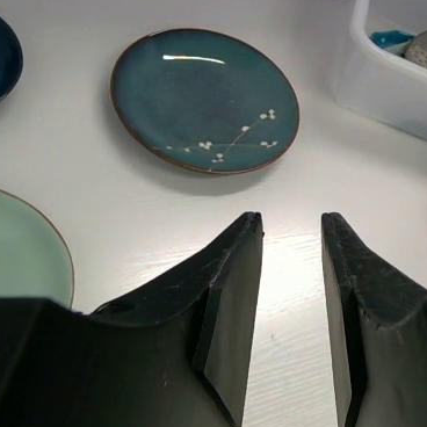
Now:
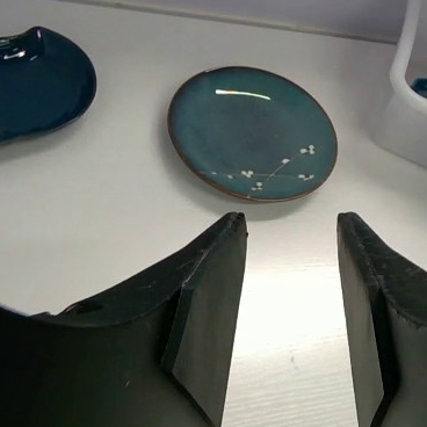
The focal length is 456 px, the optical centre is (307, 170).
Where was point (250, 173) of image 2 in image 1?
[208, 144]
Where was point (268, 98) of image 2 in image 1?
[221, 61]
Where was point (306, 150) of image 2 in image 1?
[267, 115]
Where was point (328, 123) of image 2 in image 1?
[287, 85]
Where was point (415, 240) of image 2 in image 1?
[386, 201]
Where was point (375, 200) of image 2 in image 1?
[342, 162]
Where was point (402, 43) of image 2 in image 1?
out of view
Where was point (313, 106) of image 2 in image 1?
[270, 67]
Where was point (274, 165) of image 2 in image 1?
[233, 134]
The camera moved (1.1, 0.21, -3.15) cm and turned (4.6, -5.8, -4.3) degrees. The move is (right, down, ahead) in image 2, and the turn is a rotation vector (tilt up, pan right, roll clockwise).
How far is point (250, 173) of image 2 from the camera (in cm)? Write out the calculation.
Same point in image 1: (208, 144)
Lens distortion: small
Without the rotation = (208, 144) rotated by (-4.6, 5.8, 4.3) degrees = (256, 175)
Parallax in x = 256 - 250 = 6 px, too small to triangulate
Estimated depth: about 53.7 cm
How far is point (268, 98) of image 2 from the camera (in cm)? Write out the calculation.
Same point in image 1: (221, 61)
Lens distortion: small
Without the rotation = (221, 61) rotated by (-4.6, 5.8, 4.3) degrees = (276, 96)
Parallax in x = 276 - 268 = 8 px, too small to triangulate
Estimated depth: about 61.2 cm
